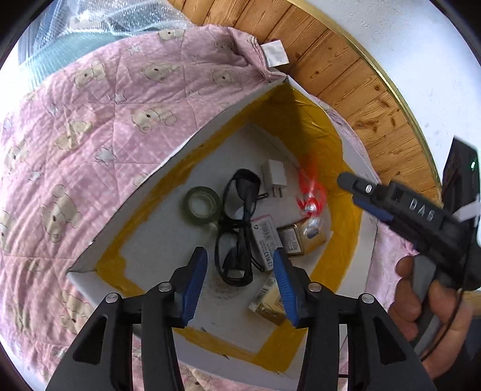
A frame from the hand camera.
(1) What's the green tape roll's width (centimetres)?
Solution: 4.8
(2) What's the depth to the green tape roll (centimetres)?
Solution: 22.1
